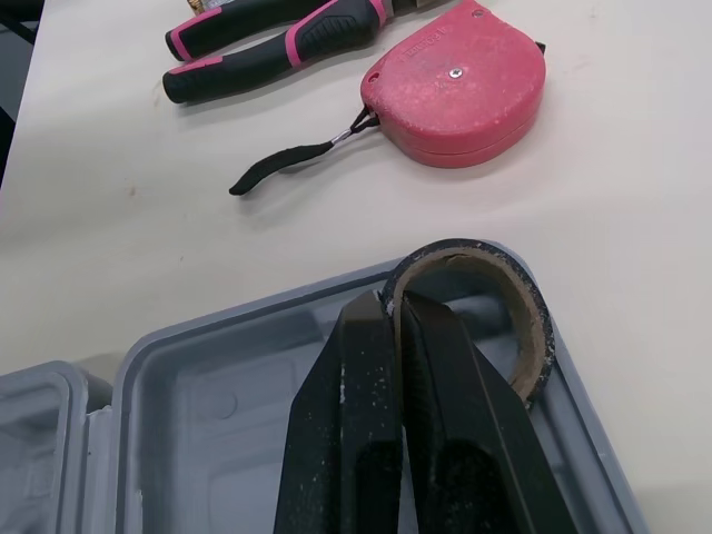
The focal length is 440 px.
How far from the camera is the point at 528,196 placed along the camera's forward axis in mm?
146

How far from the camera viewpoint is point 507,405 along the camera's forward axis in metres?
0.06

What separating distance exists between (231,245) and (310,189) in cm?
3.7

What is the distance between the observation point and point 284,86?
0.647 ft

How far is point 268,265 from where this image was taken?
157mm

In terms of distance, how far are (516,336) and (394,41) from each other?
145 mm

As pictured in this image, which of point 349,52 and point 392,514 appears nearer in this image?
point 392,514

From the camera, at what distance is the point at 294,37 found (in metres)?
0.18

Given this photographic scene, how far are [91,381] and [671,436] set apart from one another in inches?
6.49

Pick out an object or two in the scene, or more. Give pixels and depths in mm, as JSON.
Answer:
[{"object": "tape roll", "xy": [523, 317], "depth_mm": 97}]

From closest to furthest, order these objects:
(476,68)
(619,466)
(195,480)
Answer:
1. (619,466)
2. (195,480)
3. (476,68)

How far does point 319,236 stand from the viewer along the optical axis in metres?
0.16

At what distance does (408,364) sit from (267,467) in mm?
69

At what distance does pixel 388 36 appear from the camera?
19.2 centimetres

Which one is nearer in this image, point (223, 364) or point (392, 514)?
point (392, 514)

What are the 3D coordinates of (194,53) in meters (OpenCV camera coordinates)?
(-0.080, -0.107, 0.211)

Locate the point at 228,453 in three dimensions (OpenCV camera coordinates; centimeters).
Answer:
(-3.7, 5.3, 12.6)

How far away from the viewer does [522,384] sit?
0.307 ft
